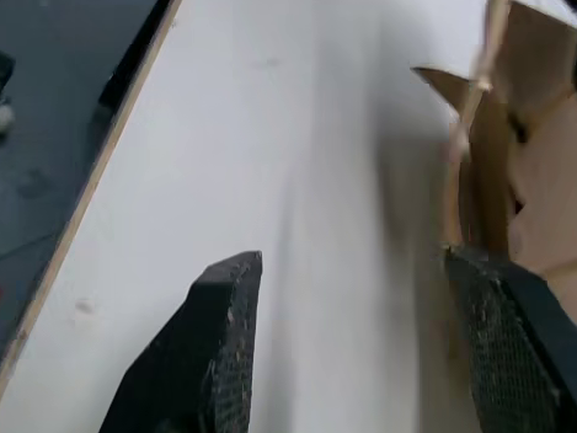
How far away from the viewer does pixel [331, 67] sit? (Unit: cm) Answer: Pixel [331, 67] sits about 23.6cm away.
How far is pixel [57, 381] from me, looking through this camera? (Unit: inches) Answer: About 4.3in.
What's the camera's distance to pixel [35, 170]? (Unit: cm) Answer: It's about 84.8cm away.
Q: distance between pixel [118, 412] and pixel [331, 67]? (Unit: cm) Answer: 20.4cm or so.
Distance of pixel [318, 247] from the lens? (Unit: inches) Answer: Depth: 7.1in.
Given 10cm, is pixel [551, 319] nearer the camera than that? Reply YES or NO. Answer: YES
